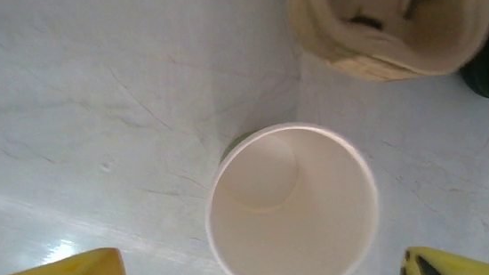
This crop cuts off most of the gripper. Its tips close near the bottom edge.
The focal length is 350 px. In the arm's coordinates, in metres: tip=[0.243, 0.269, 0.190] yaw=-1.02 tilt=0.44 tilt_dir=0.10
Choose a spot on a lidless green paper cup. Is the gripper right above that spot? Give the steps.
Lidless green paper cup: at (292, 208)
Spot straight below the gripper: (213, 163)
Gap right in the picture: about 0.056 m
Gap up in the picture: about -0.032 m
Picture right, in the arm's axes = (cos(yaw), sin(yaw)) = (cos(-1.02), sin(-1.02)) = (0.523, -0.852)
Picture up, in the arm's axes = (-sin(yaw), cos(yaw)) = (0.852, 0.523)
Move = gap right * picture right + gap up * picture up = 0.056 * (0.523, -0.852) + (-0.032) * (0.852, 0.523) = (0.002, -0.064) m
Target = tip + move = (0.243, 0.269) + (0.002, -0.064) = (0.245, 0.205) m
Length of the move = sqrt(0.002^2 + (-0.064)^2) = 0.064 m
Lined up (within 0.02 m)? 0.064 >= 0.02, so no
